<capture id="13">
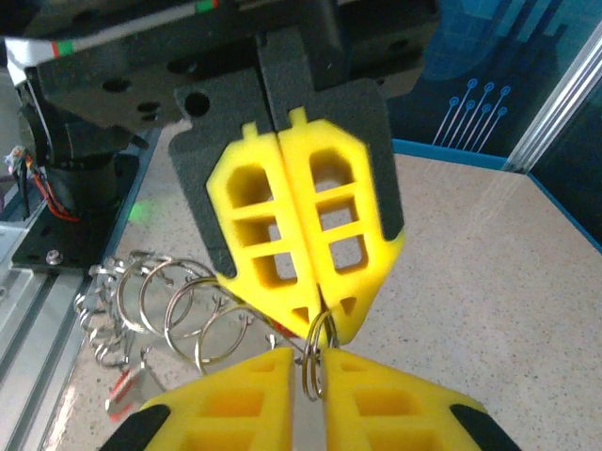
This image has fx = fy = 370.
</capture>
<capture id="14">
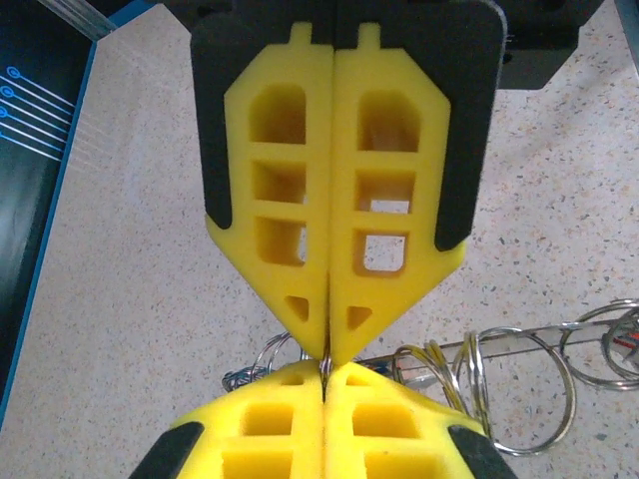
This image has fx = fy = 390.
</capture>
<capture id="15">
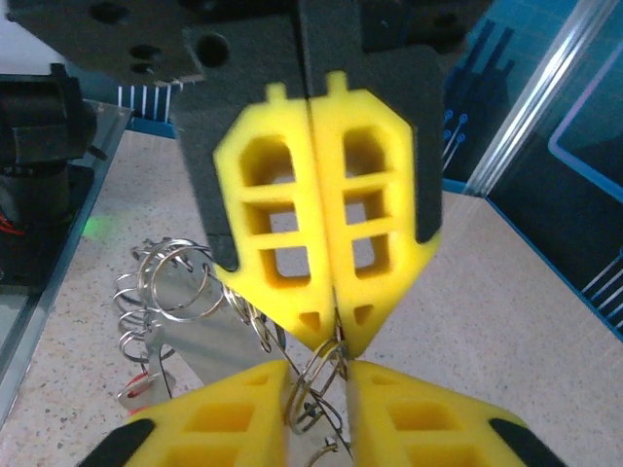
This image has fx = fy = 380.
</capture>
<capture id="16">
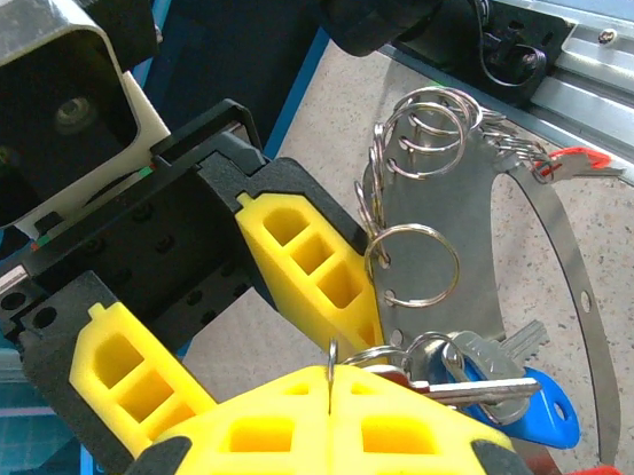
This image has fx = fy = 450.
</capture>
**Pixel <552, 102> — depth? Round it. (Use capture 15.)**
Approximately 74 centimeters

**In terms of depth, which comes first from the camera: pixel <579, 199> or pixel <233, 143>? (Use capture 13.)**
Pixel <233, 143>

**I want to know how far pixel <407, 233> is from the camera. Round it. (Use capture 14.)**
Approximately 7 centimeters

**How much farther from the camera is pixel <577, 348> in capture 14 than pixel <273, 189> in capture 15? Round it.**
15 centimeters

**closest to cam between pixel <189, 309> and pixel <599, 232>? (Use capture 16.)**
Pixel <189, 309>

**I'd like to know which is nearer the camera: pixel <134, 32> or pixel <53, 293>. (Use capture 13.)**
Pixel <134, 32>

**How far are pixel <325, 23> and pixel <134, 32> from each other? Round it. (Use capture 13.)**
Approximately 4 centimeters

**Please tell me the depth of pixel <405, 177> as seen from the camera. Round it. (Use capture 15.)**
Approximately 8 centimeters

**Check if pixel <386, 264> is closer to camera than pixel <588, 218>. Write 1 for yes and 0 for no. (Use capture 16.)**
1

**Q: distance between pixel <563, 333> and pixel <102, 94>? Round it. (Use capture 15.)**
Approximately 78 centimeters

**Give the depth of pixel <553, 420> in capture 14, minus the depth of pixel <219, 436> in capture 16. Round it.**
16 centimeters

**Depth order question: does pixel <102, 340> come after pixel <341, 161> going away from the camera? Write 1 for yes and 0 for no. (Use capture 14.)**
1

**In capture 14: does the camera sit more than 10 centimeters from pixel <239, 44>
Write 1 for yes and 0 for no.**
0

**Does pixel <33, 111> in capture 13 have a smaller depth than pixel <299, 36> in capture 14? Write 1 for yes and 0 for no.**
0

